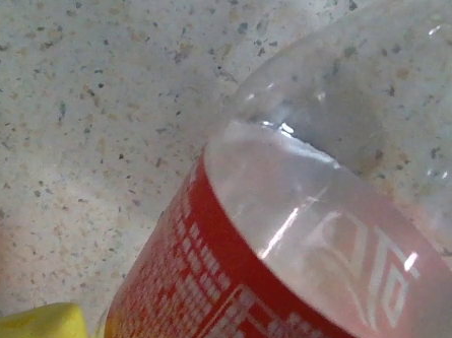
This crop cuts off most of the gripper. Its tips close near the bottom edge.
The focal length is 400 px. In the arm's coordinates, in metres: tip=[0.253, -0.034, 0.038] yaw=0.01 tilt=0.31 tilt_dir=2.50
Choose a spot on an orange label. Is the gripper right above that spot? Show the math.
Orange label: at (208, 335)
Spot straight below the gripper: (303, 264)
Offset right in the image ≈ -0.003 m
Offset up in the image ≈ 0.018 m (as if seen from straight overhead; perspective puts the point's pixel below the landing spot)
Image right, in the arm's axes = (cos(yaw), sin(yaw)) = (cos(0.01), sin(0.01)) = (1.000, 0.010)
Image up, in the arm's axes = (-sin(yaw), cos(yaw)) = (-0.010, 1.000)
Move = offset right × image right + offset up × image up = -0.003 × (1.000, 0.010) + 0.018 × (-0.010, 1.000) = (-0.003, 0.018) m
Target = tip + move = (0.253, -0.034) + (-0.003, 0.018) = (0.250, -0.016) m
Distance to move = √((-0.003)² + 0.018²) = 0.018 m
Lined up (within 0.02 m)? 0.018 < 0.02, so yes
